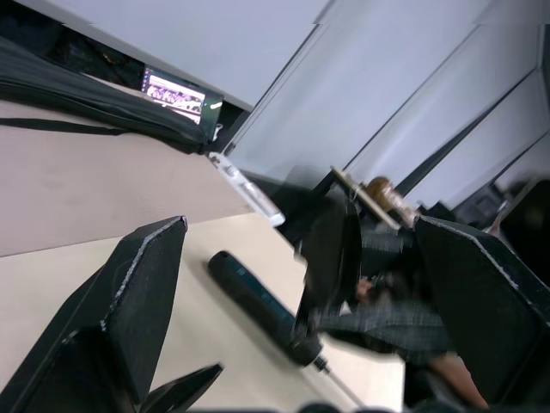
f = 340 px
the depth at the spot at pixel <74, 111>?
47.2cm.
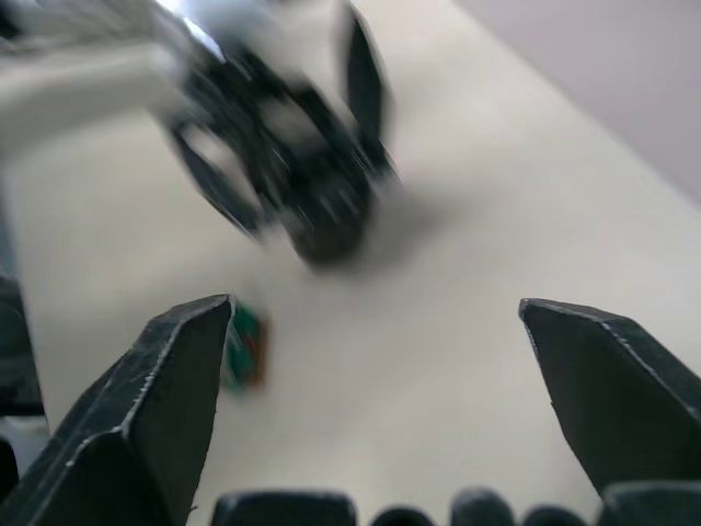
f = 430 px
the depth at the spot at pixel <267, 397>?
21.9cm.
